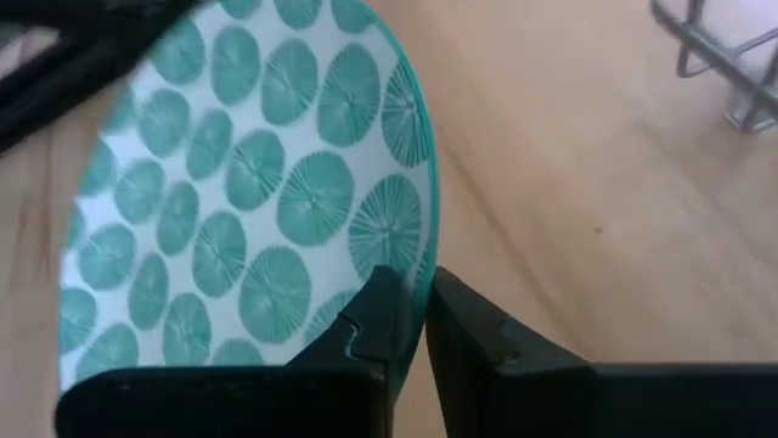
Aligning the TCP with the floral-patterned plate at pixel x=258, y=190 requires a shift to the left.
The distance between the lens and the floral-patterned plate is 16.1 centimeters.
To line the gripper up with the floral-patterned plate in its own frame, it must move 0.9 centimeters up.
